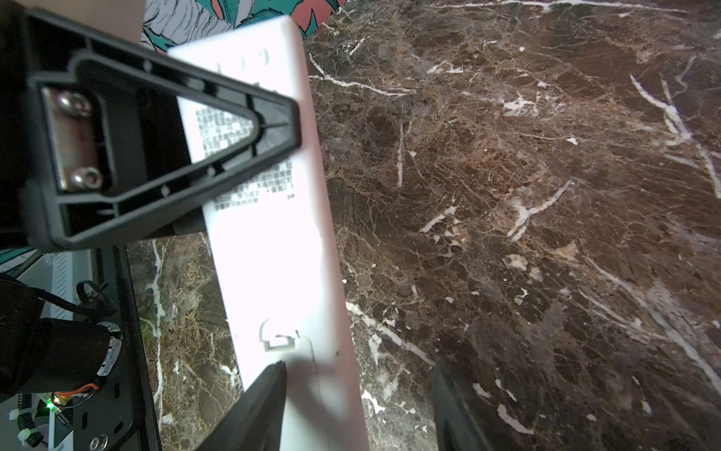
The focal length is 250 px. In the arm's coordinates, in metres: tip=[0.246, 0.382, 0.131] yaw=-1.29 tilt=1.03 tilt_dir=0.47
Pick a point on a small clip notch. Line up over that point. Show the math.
Small clip notch: at (277, 340)
Spot straight below the gripper: (354, 378)
Gap right in the image ≈ -0.024 m
Gap up in the image ≈ 0.011 m
Image right, in the arm's axes = (cos(yaw), sin(yaw)) = (cos(-1.29), sin(-1.29)) = (0.277, -0.961)
Image up, in the arm's axes = (-sin(yaw), cos(yaw)) = (0.961, 0.277)
Move = gap right × image right + gap up × image up = -0.024 × (0.277, -0.961) + 0.011 × (0.961, 0.277) = (0.004, 0.026) m
Goal = tip + move = (0.246, 0.382) + (0.004, 0.026) = (0.250, 0.408) m
Length of the move = √(0.004² + 0.026²) = 0.026 m
Lined up before moving (within 0.02 m)? 0.026 ≥ 0.02, so no
